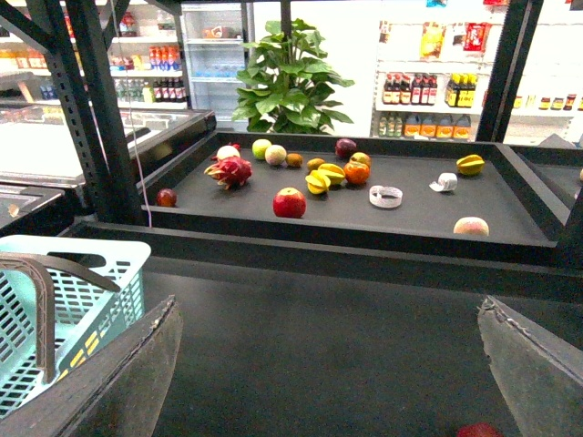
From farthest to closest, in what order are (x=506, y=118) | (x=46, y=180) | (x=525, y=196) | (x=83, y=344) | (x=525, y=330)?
(x=506, y=118) → (x=525, y=196) → (x=46, y=180) → (x=83, y=344) → (x=525, y=330)

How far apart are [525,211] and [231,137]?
1.14 m

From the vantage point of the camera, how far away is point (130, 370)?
0.248 feet

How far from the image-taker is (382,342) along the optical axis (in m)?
0.65

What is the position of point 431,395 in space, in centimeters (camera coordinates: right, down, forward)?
(21.6, 26.8, 55.8)

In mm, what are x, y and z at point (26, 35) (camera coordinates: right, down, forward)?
(-504, -357, 683)

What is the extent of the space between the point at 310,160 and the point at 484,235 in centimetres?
75.6

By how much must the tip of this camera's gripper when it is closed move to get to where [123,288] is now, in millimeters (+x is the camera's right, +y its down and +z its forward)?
(-270, 79, 460)

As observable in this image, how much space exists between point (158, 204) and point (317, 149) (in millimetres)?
714

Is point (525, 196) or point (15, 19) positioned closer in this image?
point (15, 19)

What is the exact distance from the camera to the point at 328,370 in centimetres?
60.4

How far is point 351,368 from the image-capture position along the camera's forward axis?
1.982 ft

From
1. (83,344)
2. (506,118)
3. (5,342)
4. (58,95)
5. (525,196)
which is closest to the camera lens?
(83,344)

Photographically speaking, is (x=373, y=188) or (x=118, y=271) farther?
(x=373, y=188)

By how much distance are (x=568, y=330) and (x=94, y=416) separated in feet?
2.69

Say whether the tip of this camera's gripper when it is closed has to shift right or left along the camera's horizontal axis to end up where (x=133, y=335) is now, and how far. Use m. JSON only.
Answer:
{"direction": "left", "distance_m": 0.041}

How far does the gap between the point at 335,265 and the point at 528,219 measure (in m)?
0.63

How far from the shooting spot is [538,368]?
3.03 inches

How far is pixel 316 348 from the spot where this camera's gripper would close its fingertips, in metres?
0.58

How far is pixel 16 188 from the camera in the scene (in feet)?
3.07

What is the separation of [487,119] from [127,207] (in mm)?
1601

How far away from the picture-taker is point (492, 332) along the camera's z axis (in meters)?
0.09

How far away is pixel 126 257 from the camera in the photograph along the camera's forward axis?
60.7 centimetres

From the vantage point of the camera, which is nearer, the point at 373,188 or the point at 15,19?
the point at 15,19

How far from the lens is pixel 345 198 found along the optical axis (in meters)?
1.14

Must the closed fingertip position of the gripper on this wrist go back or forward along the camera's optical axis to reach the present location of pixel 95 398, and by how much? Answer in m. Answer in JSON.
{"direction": "back", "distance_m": 0.035}

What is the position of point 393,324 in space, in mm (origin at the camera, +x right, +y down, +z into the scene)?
(192, 192, 682)
